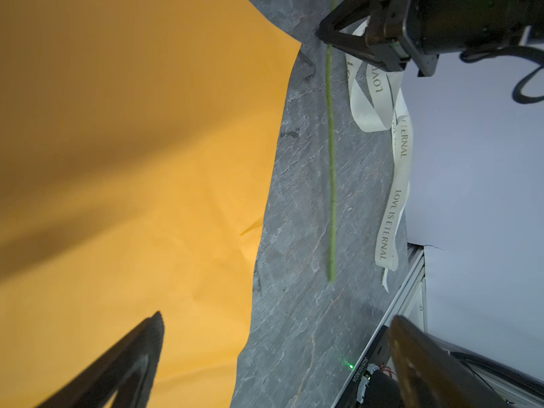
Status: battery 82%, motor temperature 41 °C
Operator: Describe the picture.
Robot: A large sheet of orange-yellow paper lies on a grey marbled surface beside a thin green stick and a cream printed ribbon, with black gripper parts at the edges.
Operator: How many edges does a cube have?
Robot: 12 edges
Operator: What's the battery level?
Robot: 82%
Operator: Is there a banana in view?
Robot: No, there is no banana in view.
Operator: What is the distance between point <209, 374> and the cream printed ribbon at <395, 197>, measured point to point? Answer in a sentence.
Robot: Measured in 3D, the distance from point <209, 374> to the cream printed ribbon at <395, 197> is 34.7cm.
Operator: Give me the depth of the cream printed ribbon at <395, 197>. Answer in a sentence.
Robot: The depth of the cream printed ribbon at <395, 197> is 37.9cm.
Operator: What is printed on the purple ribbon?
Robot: The ribbon is cream rather than purple, and it reads "Love is eternal".
